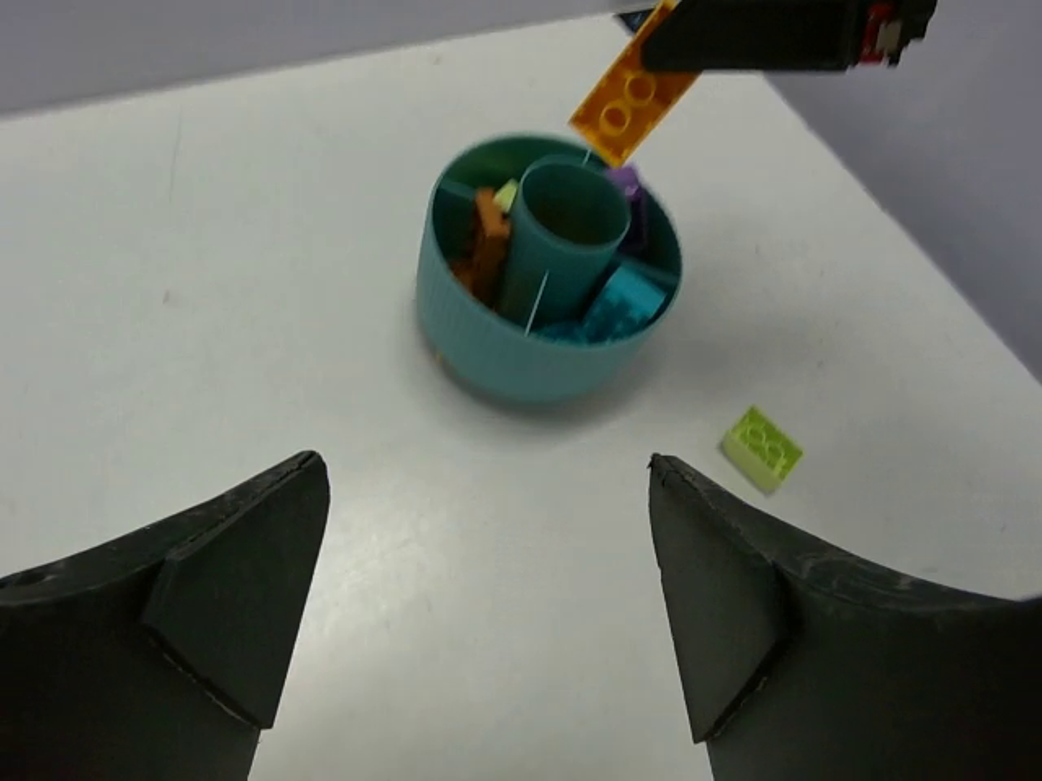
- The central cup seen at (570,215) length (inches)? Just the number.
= 3.5
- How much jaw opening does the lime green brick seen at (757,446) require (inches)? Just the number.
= 1.8
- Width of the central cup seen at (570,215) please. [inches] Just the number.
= 2.2
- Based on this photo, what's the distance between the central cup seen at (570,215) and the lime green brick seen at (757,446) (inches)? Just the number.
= 7.6
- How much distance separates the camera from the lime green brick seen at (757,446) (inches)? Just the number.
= 16.5
